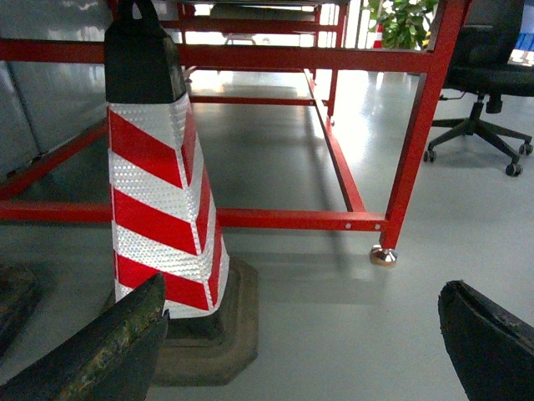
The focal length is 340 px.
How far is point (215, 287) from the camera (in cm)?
68.3
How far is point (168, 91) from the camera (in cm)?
49.7
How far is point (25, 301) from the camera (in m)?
0.758
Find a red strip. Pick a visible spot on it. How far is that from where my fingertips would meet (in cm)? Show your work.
Where the fingertips would meet: pixel (303, 283), depth ≈ 10.1 cm
Red strip: pixel (132, 144), depth ≈ 52.1 cm
Ahead = object depth − fingertip depth = 52.1 − 10.1 = 42.0 cm
Right of the fingertips ≈ -23.0 cm
Down from the fingertips ≈ -12.3 cm
Total distance = √(ahead² + right² + down²) = √(42.0² + (-23.0)² + (-12.3)²) = 49.4 cm
